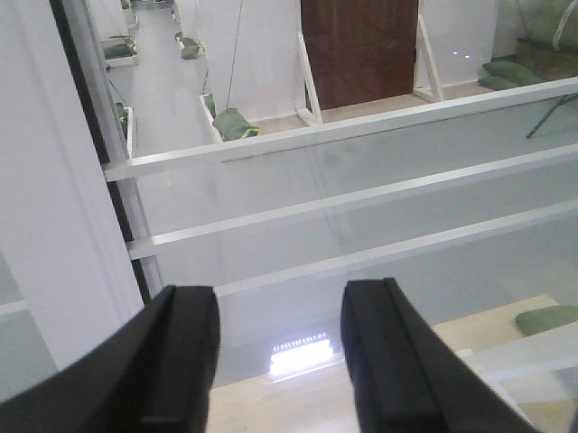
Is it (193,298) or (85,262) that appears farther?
(85,262)

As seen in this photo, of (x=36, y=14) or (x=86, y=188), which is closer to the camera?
(x=36, y=14)

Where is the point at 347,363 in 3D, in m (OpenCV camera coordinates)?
(0.017, 0.040, 0.106)

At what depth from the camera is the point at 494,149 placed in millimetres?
393

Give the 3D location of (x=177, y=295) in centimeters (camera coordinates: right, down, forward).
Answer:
(-2.4, 2.4, 10.9)

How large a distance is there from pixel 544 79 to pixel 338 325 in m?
0.288

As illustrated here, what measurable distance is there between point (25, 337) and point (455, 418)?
0.394 metres

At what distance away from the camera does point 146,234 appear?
35.5 centimetres

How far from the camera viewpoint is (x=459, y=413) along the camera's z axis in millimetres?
68

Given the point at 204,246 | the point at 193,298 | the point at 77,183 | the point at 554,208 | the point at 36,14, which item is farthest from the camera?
the point at 554,208

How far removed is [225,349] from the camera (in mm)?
427

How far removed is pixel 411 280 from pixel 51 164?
1.076ft

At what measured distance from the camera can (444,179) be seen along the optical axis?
1.289 feet

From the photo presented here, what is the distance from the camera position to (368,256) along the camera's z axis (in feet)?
1.343

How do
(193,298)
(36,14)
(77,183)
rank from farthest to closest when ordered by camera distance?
1. (77,183)
2. (36,14)
3. (193,298)

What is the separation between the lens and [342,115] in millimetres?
358

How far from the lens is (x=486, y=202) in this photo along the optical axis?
16.39 inches

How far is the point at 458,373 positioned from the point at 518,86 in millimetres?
363

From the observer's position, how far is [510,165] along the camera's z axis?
0.404m

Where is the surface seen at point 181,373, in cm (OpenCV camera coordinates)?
(-1.7, 3.3, 8.4)

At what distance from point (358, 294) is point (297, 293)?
12.29 inches

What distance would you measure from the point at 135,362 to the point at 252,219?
0.924 feet

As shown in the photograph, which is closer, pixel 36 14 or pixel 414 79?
pixel 36 14
